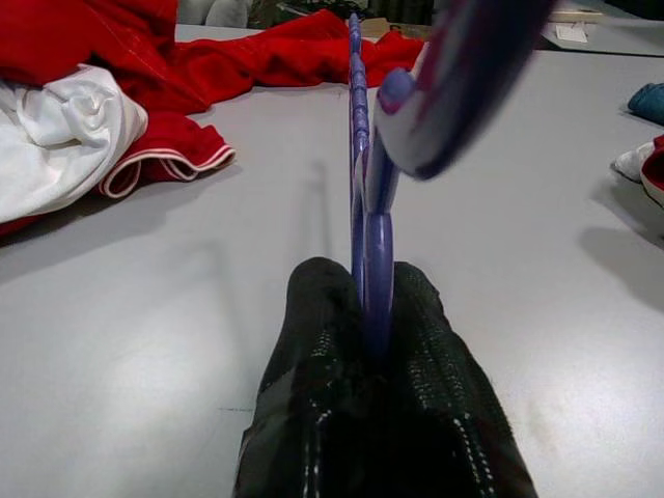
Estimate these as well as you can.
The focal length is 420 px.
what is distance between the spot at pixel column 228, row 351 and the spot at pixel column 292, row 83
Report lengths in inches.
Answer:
14.6
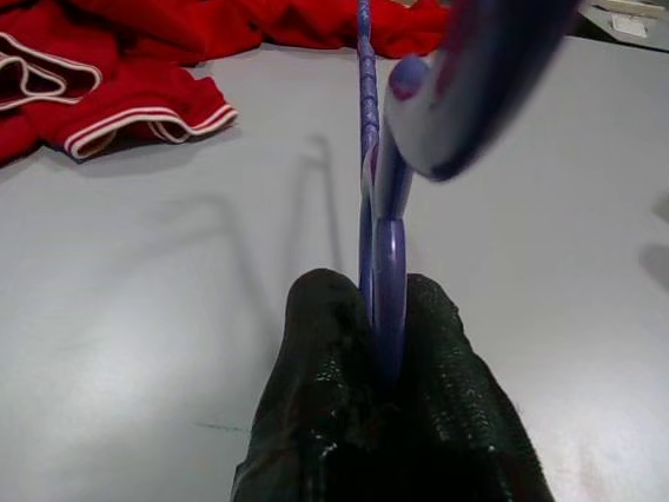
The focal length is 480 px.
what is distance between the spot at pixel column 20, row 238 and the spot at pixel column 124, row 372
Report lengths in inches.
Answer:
3.6
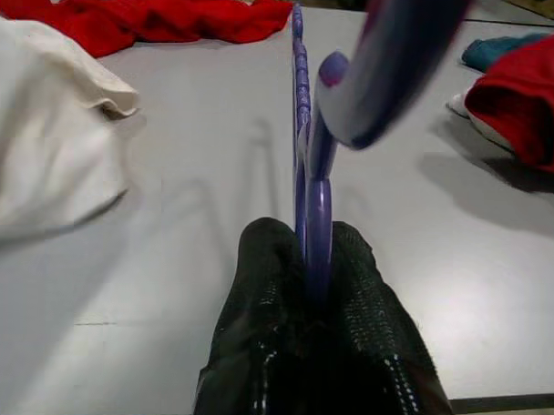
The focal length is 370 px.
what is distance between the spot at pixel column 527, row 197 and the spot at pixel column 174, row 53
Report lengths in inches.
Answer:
15.3
